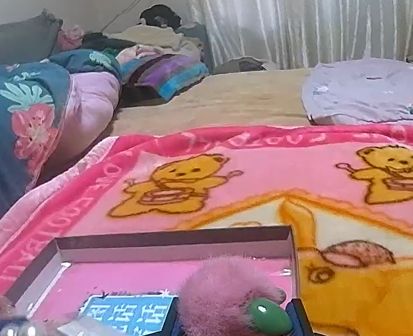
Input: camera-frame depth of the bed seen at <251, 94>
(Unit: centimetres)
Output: That's 117.7 centimetres.
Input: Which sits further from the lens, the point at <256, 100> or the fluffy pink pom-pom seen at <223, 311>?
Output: The point at <256, 100> is the more distant one.
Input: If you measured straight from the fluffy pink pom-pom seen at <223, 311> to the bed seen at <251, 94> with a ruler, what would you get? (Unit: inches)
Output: Somewhere around 44.1 inches.
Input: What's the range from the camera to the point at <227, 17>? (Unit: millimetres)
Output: It's about 2597 millimetres away.
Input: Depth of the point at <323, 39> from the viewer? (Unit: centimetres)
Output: Somewhere near 246.1 centimetres.
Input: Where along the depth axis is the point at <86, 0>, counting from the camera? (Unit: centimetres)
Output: The depth is 252.9 centimetres.
